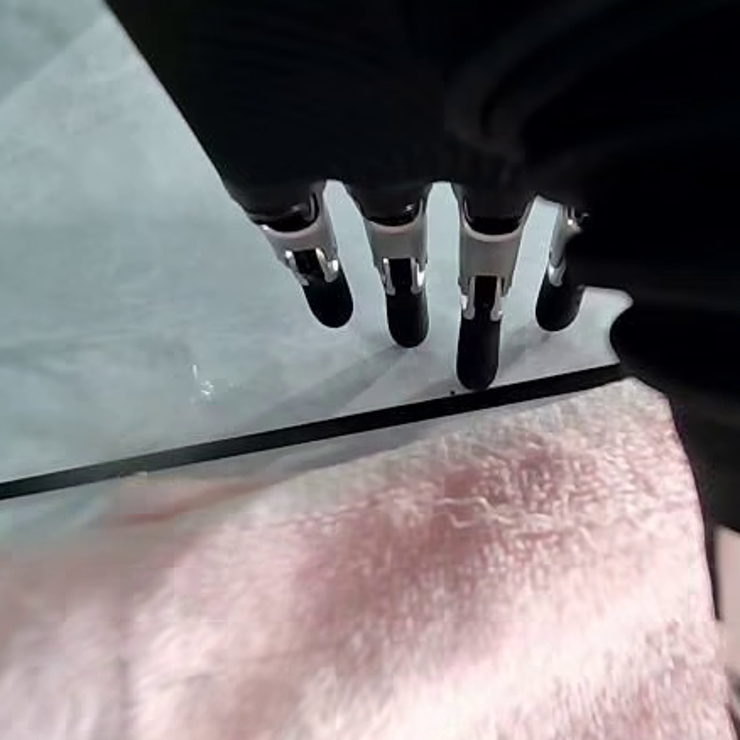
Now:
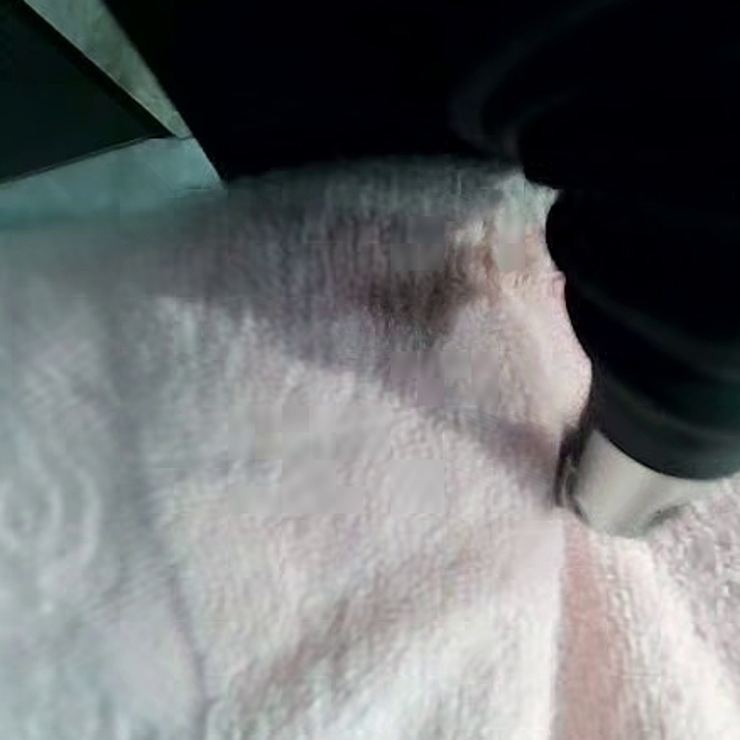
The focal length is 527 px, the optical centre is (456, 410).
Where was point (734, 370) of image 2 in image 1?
on the gripper
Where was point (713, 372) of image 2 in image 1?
on the gripper
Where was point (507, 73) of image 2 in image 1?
on the gripper
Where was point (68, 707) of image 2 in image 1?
out of view
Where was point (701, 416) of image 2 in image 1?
on the gripper
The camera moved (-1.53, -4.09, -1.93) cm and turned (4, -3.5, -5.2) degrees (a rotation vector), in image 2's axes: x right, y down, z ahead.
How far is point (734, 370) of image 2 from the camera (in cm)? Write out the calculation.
In image 1: it moves with the camera, so can't triangulate
Depth by eye ~ 6.0 cm
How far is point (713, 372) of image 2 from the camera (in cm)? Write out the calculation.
In image 1: it moves with the camera, so can't triangulate
Depth by eye ~ 6.2 cm
